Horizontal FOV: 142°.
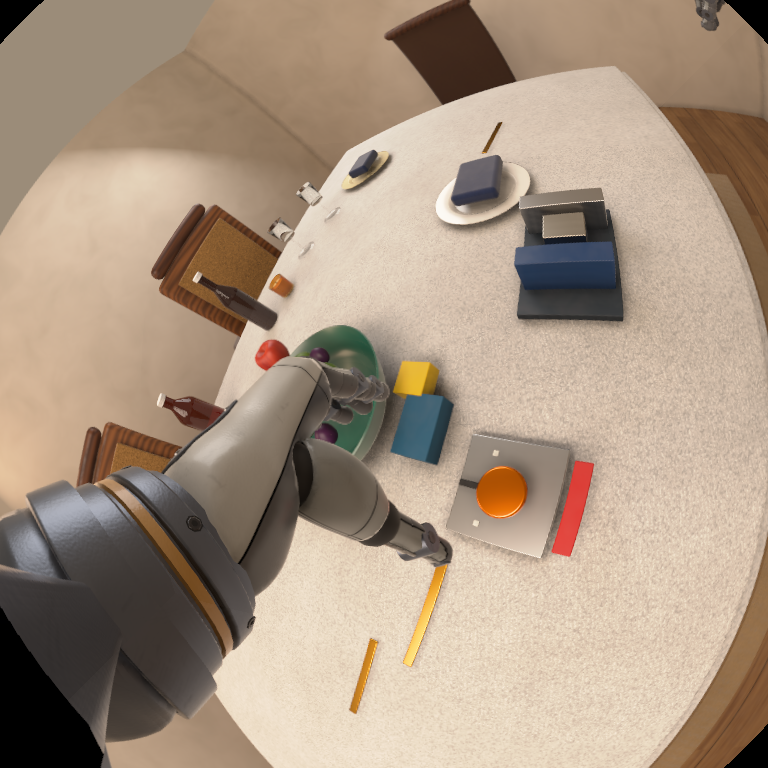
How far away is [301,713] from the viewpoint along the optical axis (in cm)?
39.5

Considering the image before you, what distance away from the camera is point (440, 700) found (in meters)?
0.296

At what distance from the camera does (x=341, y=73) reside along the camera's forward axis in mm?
1755

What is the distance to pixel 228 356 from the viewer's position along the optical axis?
2483mm

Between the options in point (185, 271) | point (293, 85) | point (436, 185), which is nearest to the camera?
point (436, 185)

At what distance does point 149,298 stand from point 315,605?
2.463 m

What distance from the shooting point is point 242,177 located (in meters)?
2.284

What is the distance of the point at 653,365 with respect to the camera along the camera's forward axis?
0.318m

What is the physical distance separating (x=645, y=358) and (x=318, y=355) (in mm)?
561

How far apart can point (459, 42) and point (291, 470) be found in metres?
2.258

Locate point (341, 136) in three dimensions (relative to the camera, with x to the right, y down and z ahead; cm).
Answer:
(-45.1, -262.8, 252.6)

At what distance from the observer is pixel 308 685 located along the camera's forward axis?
0.424 meters

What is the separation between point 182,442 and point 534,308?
2681 millimetres

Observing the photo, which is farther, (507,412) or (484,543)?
(507,412)

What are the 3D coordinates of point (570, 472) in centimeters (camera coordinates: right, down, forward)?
(25.0, 11.9, 35.1)

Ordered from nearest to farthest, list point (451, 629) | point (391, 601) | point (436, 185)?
point (451, 629) → point (391, 601) → point (436, 185)

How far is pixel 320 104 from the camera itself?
7.012 ft

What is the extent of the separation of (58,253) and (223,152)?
174.1cm

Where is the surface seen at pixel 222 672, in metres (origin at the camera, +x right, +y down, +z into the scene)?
(-0.514, 0.918, 0.576)

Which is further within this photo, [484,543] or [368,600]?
[368,600]

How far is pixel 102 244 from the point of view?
1484mm

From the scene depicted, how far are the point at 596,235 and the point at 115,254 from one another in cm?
280.6

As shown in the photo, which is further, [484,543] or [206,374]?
[206,374]
